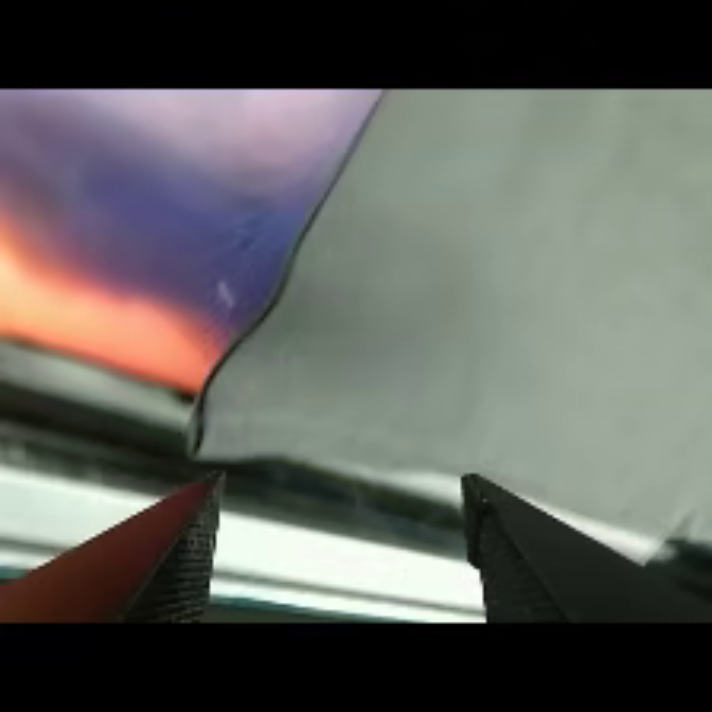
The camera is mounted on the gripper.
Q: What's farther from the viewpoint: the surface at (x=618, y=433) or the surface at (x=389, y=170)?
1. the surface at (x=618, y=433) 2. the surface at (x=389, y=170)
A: 1. the surface at (x=618, y=433)
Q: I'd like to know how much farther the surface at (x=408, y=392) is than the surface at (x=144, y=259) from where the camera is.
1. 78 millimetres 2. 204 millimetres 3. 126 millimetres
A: 1. 78 millimetres
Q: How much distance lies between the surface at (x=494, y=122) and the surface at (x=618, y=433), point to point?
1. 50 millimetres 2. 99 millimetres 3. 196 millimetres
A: 3. 196 millimetres
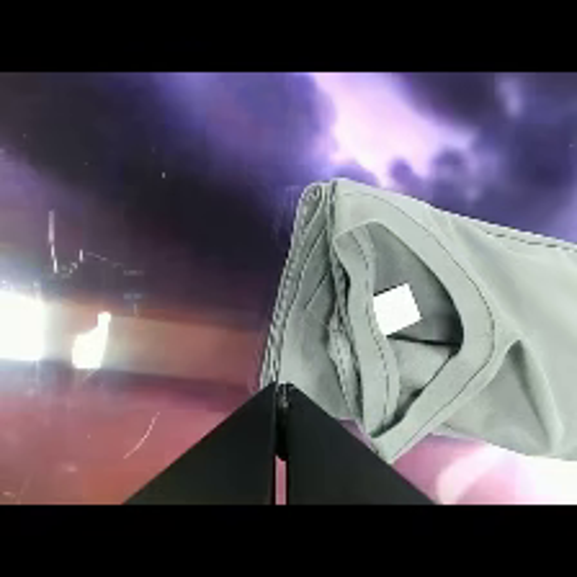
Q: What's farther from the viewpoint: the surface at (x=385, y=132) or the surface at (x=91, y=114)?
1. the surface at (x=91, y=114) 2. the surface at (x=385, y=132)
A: 2. the surface at (x=385, y=132)
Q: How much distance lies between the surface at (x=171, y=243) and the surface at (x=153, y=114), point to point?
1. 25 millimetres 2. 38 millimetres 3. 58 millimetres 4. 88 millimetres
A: 4. 88 millimetres
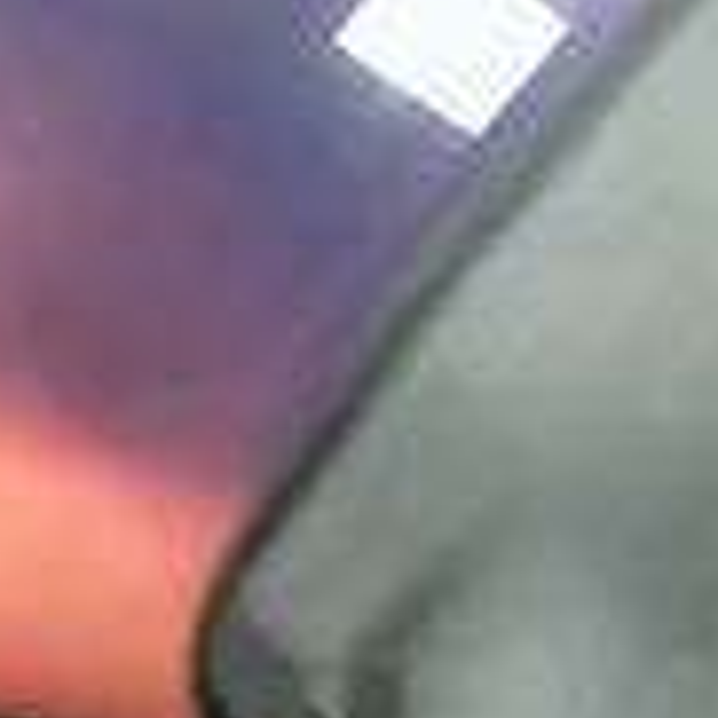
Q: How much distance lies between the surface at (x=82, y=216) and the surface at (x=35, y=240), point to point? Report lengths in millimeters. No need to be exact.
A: 4 millimetres
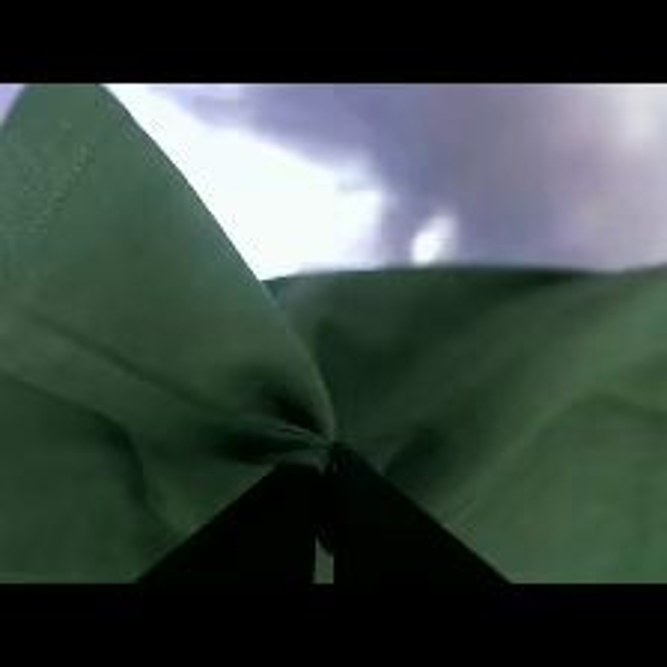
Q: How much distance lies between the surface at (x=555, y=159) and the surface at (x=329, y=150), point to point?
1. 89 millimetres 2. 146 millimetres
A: 1. 89 millimetres
